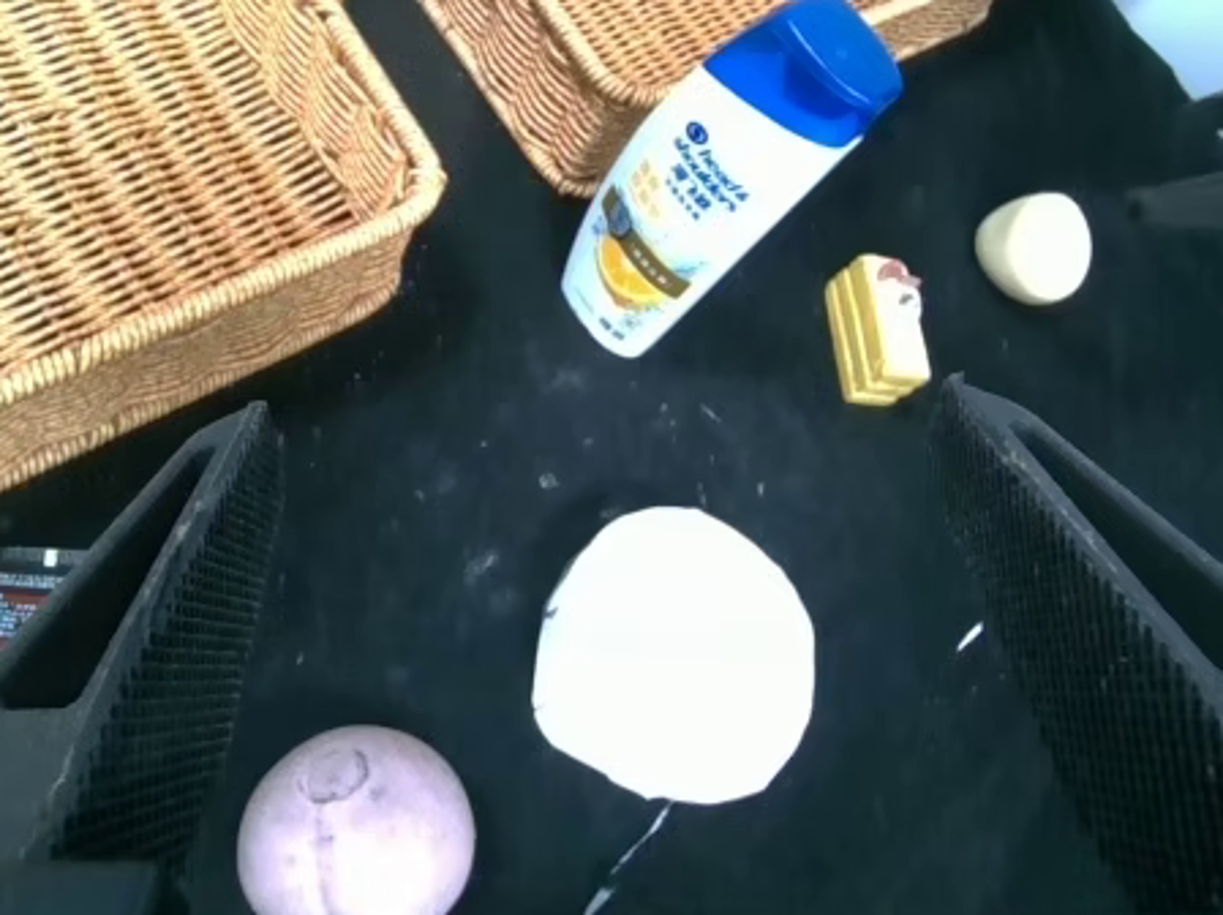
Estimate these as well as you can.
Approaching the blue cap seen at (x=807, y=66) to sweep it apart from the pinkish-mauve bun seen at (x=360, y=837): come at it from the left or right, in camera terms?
left
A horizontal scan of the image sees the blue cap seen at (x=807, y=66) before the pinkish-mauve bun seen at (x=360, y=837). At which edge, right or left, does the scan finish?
left
